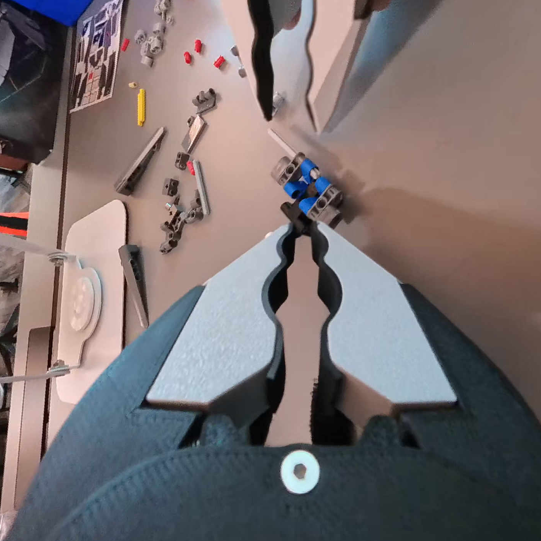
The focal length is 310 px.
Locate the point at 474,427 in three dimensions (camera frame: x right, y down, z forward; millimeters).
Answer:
(39, 30, 56)

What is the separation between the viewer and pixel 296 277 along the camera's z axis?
0.198 m

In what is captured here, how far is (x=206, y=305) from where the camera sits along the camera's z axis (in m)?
0.090

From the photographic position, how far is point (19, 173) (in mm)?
3880

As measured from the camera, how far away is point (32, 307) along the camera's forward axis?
54.5cm

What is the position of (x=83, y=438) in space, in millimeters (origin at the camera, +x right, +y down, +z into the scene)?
(-34, 31, 63)

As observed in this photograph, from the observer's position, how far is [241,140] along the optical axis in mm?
244

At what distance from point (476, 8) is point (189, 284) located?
25.9cm

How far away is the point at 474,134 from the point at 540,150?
0.028 m

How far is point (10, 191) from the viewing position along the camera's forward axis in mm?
4164

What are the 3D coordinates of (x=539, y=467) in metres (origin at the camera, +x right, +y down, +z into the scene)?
(0.046, 0.034, 0.050)

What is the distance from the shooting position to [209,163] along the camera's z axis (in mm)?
268

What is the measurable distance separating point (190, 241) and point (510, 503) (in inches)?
10.31

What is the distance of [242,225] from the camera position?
0.772 ft

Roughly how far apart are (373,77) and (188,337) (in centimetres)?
17.8

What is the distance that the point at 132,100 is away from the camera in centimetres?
37.8

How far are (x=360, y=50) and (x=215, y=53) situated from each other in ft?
0.510
